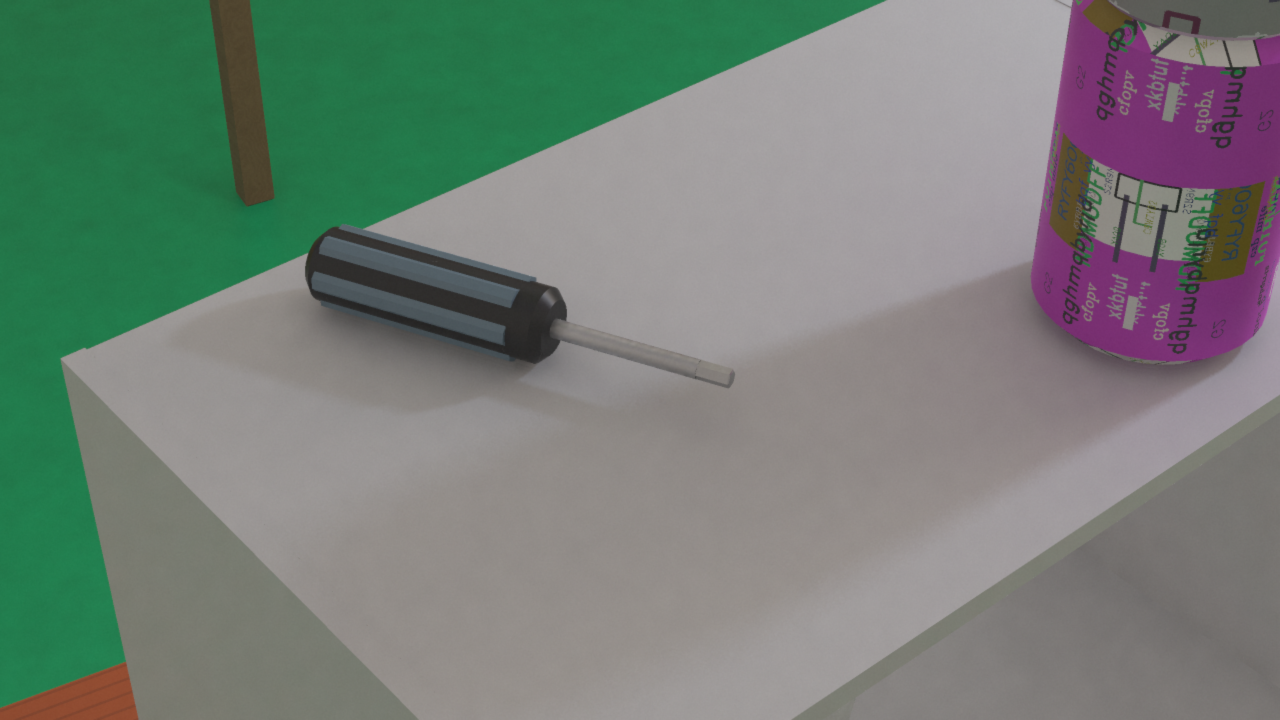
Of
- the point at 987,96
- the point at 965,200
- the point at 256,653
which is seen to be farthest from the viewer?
the point at 987,96

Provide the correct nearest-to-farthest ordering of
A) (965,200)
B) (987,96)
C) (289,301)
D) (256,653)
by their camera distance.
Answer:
(256,653), (289,301), (965,200), (987,96)

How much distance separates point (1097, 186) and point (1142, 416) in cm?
6.7

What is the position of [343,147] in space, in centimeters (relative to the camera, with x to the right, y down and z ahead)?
(-46.1, -33.0, 319.6)

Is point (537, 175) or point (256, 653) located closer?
point (256, 653)

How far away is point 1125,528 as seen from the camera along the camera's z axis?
0.86m

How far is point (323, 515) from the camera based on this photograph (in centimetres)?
54.7

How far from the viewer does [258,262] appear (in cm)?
295.5

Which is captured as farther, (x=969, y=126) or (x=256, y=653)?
(x=969, y=126)

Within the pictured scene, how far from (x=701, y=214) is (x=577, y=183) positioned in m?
0.04

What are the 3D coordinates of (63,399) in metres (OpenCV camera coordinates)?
(-0.760, 0.052, 2.710)

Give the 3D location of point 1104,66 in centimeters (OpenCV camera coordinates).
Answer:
(12.4, -7.8, 54.9)

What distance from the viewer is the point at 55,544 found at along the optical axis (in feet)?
8.18

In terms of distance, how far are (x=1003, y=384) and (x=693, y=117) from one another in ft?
0.55

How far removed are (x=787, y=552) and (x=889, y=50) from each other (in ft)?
0.87

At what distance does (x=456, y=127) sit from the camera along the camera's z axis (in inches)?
127.69

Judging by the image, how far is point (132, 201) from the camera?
10.091 ft

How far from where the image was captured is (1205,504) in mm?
818

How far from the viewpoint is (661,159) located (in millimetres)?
684

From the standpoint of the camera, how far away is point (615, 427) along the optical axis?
576 mm

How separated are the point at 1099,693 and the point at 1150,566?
6.5cm

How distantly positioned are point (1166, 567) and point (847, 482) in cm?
33.8

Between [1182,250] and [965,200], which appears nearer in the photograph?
[1182,250]
